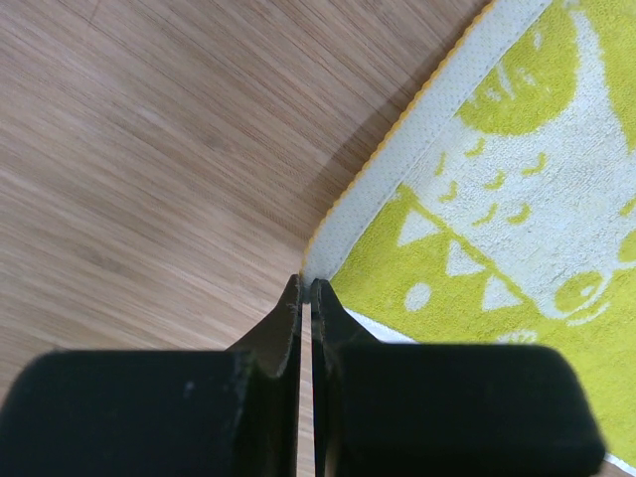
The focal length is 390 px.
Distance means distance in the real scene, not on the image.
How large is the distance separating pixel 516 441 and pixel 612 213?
187 millimetres

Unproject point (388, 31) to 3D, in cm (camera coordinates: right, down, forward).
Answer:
(2.3, -7.0, 13.0)

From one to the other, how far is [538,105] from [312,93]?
0.09 metres

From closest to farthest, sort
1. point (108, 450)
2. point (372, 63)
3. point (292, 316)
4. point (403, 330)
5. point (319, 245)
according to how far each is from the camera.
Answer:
point (108, 450) < point (292, 316) < point (372, 63) < point (319, 245) < point (403, 330)

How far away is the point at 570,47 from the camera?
137 mm

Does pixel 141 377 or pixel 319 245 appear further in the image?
pixel 319 245

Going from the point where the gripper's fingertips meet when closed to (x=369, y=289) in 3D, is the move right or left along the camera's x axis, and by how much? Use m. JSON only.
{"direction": "right", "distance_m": 0.026}

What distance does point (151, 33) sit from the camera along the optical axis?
122 mm

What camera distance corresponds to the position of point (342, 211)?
0.510 feet

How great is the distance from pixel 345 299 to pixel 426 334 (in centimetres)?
5.0

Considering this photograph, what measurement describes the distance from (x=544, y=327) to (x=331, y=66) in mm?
170

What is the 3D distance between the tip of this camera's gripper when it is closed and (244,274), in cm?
3.5

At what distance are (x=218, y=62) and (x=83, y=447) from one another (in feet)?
0.41

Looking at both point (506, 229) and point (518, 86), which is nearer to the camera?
point (518, 86)

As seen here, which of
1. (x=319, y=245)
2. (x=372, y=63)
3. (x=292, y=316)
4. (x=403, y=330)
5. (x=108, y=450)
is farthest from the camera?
(x=403, y=330)

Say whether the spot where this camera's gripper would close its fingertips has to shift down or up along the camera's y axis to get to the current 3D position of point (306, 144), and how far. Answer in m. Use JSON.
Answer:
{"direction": "up", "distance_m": 0.054}

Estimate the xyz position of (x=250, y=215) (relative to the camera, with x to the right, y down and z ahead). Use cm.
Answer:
(-2.7, -1.0, 15.6)

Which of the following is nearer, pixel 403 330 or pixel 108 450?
pixel 108 450

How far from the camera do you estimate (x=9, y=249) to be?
5.96 inches

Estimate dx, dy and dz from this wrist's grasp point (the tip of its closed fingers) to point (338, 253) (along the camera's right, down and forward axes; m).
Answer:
(0.011, -0.013, 0.008)

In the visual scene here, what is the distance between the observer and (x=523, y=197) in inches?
6.50

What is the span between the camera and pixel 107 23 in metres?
0.12

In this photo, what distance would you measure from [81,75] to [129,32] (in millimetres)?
21

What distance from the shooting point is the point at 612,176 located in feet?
0.54

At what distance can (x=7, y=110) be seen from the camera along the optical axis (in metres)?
0.13

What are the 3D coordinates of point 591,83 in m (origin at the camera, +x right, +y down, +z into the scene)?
(0.102, -0.059, 0.144)

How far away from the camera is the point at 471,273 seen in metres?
0.18
